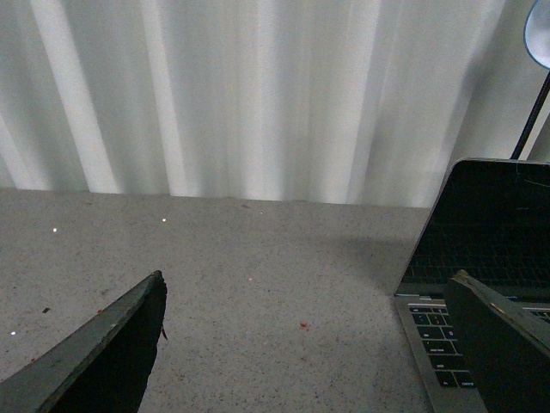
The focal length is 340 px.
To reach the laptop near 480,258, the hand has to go right.
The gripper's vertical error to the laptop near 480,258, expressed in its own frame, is 17.4 cm down.
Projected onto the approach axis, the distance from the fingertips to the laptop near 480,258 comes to 23.6 cm.
